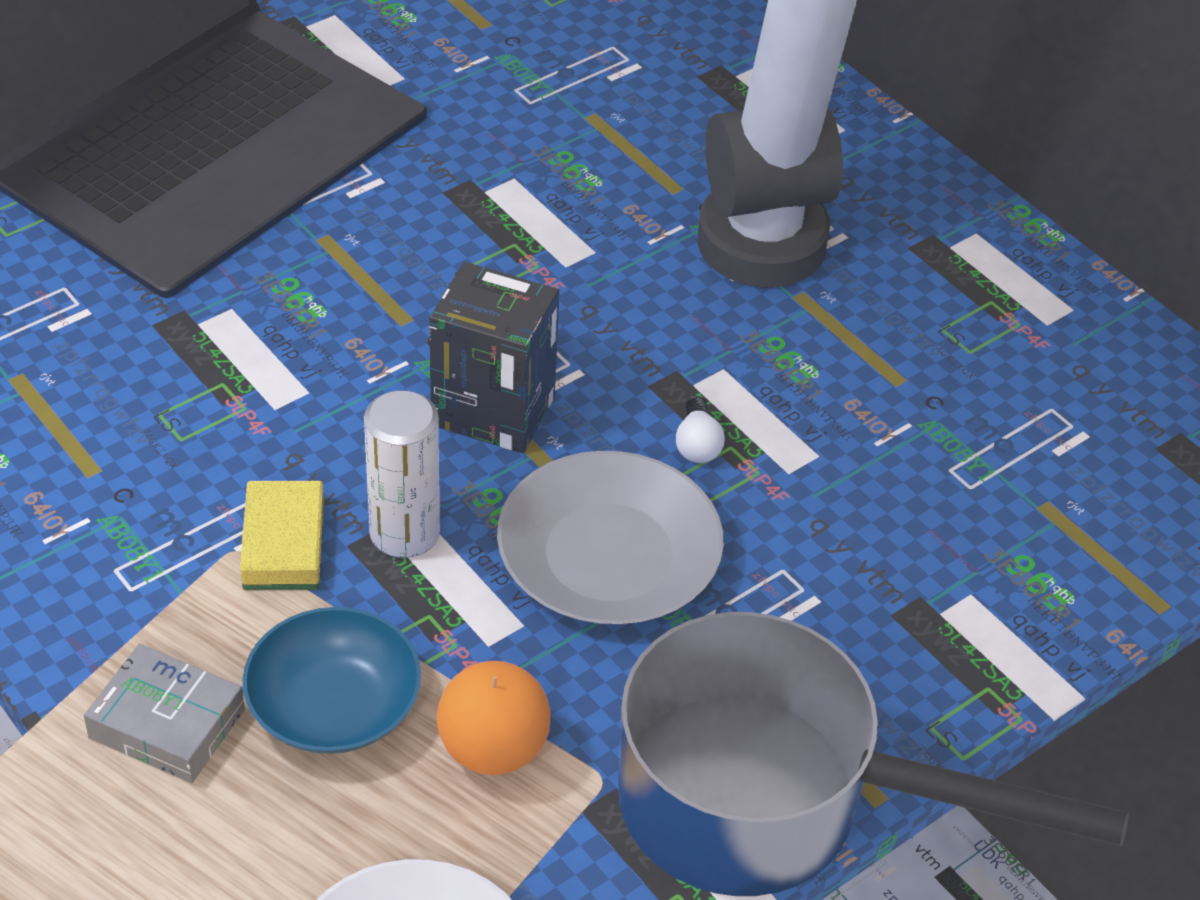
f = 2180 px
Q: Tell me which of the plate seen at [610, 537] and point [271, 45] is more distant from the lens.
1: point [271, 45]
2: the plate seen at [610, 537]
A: 1
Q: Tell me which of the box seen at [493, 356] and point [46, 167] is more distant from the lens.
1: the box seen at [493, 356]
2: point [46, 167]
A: 2
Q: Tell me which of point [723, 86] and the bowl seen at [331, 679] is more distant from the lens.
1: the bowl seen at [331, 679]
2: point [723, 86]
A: 2
